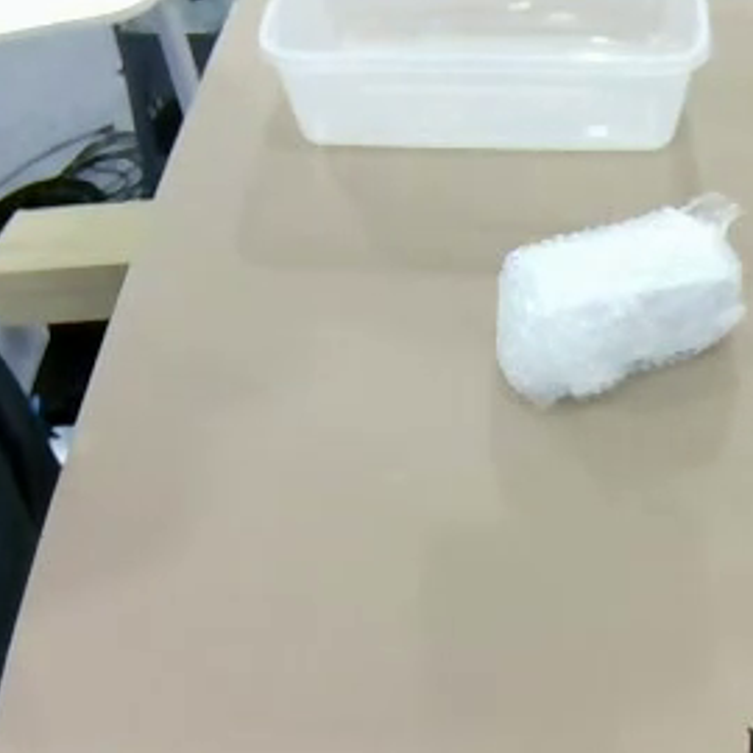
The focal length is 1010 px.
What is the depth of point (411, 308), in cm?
67.5
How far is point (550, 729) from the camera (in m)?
0.519
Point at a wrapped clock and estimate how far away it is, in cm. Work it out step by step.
Pixel: (620, 305)
Endpoints: (497, 338), (741, 269)
Size in the image = √((741 − 497)² + (338 − 269)²) = 254 px
Physical size ≈ 15.4 cm
Depth = focal length × physical size ÷ size in the image = 1010 × 15.4 ÷ 254 = 61.2 cm
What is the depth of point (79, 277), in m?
1.653
